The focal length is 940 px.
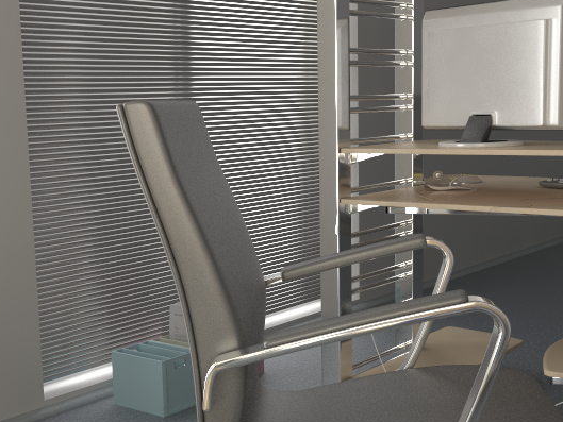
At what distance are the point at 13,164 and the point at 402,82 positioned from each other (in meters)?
1.36

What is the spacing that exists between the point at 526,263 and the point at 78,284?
3.45 metres

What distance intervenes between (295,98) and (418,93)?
107 centimetres

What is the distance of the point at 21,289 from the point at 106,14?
1.06 m

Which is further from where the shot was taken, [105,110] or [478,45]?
[105,110]

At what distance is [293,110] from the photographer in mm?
4331

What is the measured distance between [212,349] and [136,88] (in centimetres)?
238

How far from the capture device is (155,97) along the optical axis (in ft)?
11.9

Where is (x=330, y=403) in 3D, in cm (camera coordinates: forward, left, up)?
(167, -9, -34)

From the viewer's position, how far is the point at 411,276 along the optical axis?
340 cm

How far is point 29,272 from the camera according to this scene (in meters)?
3.08

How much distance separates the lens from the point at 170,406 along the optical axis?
316 centimetres

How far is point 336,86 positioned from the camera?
2948 millimetres

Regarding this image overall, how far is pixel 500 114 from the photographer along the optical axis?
9.25ft

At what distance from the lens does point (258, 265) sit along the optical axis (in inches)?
67.6

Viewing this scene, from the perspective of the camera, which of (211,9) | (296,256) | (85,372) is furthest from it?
(296,256)

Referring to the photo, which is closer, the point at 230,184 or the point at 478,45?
the point at 478,45

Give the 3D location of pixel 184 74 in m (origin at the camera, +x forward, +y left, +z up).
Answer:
(3.74, 0.38, 0.54)

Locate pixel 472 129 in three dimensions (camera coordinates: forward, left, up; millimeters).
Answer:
(2862, -560, 240)

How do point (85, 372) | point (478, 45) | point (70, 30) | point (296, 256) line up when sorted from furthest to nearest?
point (296, 256), point (85, 372), point (70, 30), point (478, 45)

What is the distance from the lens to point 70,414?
125 inches

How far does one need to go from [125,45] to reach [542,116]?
5.07 feet
